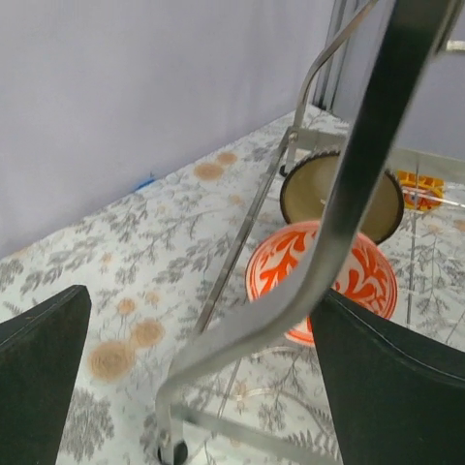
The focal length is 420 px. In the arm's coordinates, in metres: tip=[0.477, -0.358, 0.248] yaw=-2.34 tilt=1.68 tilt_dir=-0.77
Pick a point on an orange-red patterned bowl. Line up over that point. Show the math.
Orange-red patterned bowl: at (366, 278)
Where the gripper would land: (201, 356)
Error right in the image ~ 0.121 m
Error up in the image ~ 0.106 m
Image right, in the arm's axes = (cos(yaw), sin(yaw)) = (cos(-2.34), sin(-2.34)) = (-0.696, -0.718)
Image up, in the arm's axes = (-sin(yaw), cos(yaw)) = (0.718, -0.696)
Move = error right * image right + error up * image up = 0.121 * (-0.696, -0.718) + 0.106 * (0.718, -0.696) = (-0.008, -0.161) m
Goal = tip + move = (0.477, -0.358) + (-0.008, -0.161) = (0.469, -0.519) m
Length of the move = sqrt((-0.008)**2 + (-0.161)**2) = 0.161 m
Already lined up (within 0.02 m)? 0.161 >= 0.02, so no
